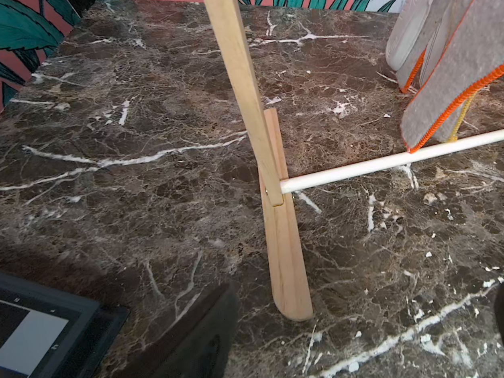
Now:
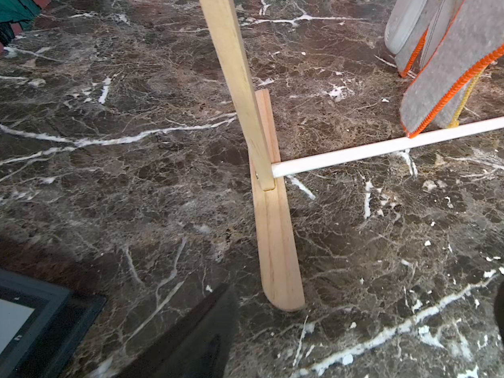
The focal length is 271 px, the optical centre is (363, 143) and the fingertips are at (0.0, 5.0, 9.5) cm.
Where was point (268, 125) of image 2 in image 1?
[276, 142]
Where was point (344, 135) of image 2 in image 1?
[348, 150]
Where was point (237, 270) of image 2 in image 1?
[250, 282]
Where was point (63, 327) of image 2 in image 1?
[92, 337]
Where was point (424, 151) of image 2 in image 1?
[425, 164]
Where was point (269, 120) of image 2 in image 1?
[277, 137]
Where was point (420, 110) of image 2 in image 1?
[419, 128]
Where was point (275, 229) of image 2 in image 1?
[284, 242]
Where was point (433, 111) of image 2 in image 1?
[431, 129]
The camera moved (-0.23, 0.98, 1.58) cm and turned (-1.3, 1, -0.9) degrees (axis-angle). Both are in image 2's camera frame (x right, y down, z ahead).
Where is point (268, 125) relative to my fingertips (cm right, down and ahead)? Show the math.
In image 1: (276, 142)
Lens distortion: small
Without the rotation = (276, 142) rotated by (1.3, -1, 0.9) degrees = (271, 134)
Shift in y = 134 - 125 = 9 px, too small to triangulate
Depth by eye ≈ 29.7 cm
Right of the camera = (x - centre x) · depth / focal length = (268 - 363) · 29.7 / 271 = -10.4 cm
Down from the camera = (y - centre y) · depth / focal length = (125 - 143) · 29.7 / 271 = -2.0 cm
From the fingertips = (right, down, depth) - fingertips = (-10.4, -2.0, 29.7) - (0.0, 5.0, 9.5) = (-10.4, -7.0, 20.2) cm
If I closed now, would that point be between the fingertips? no
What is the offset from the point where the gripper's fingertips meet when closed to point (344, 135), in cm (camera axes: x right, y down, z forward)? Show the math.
In image 1: (348, 150)
Lens distortion: small
Without the rotation = (348, 150) rotated by (1.3, -1, 0.9) degrees = (343, 144)
Shift in y = 144 - 135 = 9 px, too small to triangulate
Depth by eye ≈ 31.8 cm
Right of the camera = (x - centre x) · depth / focal length = (344 - 363) · 31.8 / 271 = -2.2 cm
Down from the camera = (y - centre y) · depth / focal length = (135 - 143) · 31.8 / 271 = -0.9 cm
From the fingertips = (right, down, depth) - fingertips = (-2.2, -0.9, 31.8) - (0.0, 5.0, 9.5) = (-2.2, -5.9, 22.3) cm
If I closed now, would that point be between the fingertips? no
